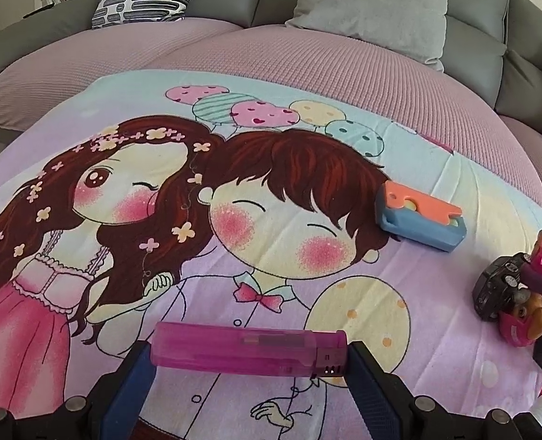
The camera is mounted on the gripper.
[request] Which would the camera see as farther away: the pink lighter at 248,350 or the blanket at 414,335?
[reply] the blanket
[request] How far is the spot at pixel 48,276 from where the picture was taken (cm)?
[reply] ~13.4 cm
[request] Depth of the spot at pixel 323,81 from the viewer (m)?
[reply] ~0.375 m
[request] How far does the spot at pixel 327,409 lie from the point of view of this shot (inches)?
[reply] ~4.4 in
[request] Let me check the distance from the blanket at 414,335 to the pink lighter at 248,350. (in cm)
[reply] ~9.8 cm
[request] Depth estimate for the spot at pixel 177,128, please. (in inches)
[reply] ~8.9 in
